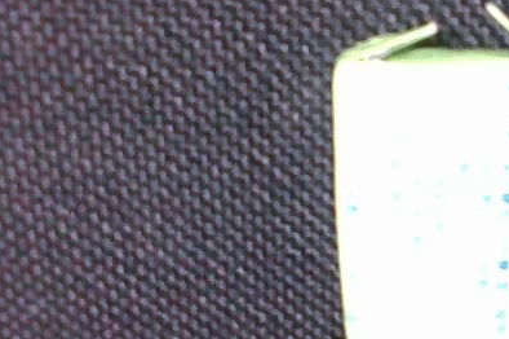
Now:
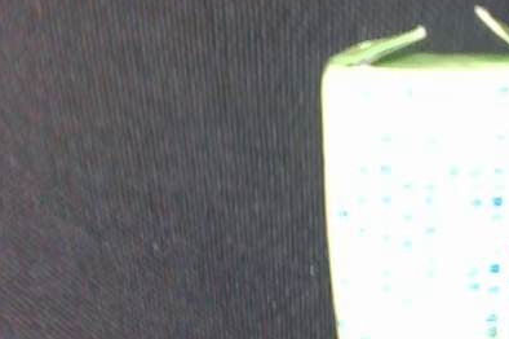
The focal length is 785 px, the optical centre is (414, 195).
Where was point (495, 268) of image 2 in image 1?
moved
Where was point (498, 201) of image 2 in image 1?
moved
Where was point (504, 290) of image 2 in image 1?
moved
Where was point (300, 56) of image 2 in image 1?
hidden
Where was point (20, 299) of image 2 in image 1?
out of view
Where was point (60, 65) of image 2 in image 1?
out of view
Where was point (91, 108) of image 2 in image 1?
out of view
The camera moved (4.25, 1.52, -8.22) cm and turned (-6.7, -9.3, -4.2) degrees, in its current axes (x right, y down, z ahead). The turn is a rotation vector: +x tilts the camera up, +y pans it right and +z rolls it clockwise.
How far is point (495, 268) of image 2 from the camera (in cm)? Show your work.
Same point in image 1: it moved, so can't triangulate
Depth by eye ≈ 9.7 cm
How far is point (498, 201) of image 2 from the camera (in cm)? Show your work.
Same point in image 1: it moved, so can't triangulate
Depth by eye ≈ 9.4 cm
